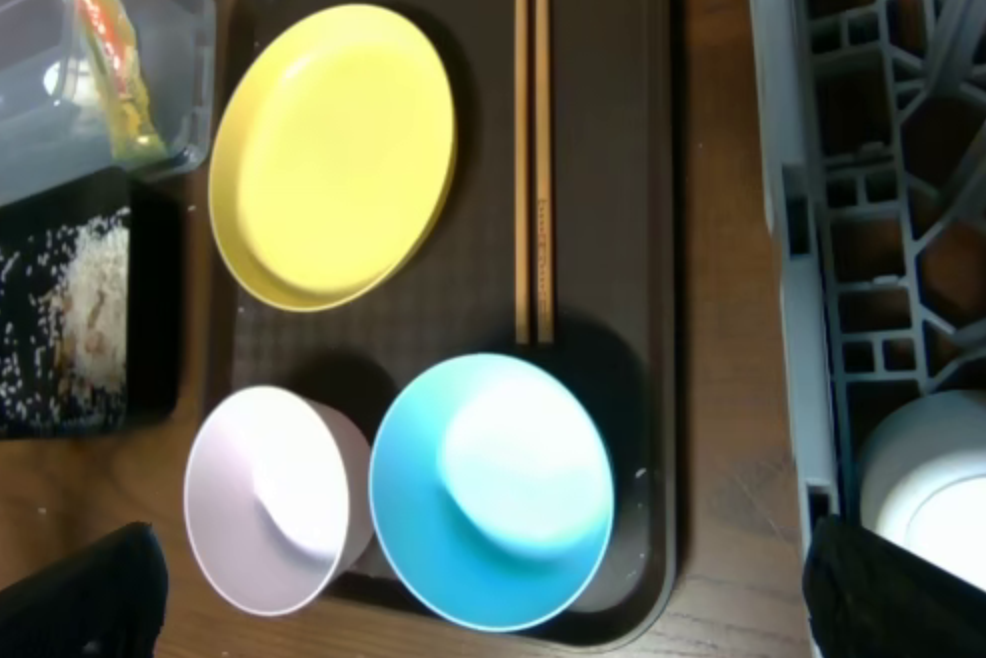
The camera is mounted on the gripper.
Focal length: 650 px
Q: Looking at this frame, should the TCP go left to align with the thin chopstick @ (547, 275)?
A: nope
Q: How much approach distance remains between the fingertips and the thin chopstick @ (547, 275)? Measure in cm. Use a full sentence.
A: The forward offset of the thin chopstick @ (547, 275) from the gripper's fingertips along the gripper's axis is 23.8 cm.
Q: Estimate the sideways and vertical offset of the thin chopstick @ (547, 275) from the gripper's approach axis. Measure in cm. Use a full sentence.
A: The sideways and vertical offset from the gripper's axis to the thin chopstick @ (547, 275) is 3.6 cm to the right and 3.5 cm down.
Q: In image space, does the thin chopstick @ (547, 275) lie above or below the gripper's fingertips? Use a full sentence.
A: In the image, the thin chopstick @ (547, 275) is above the gripper's fingertips.
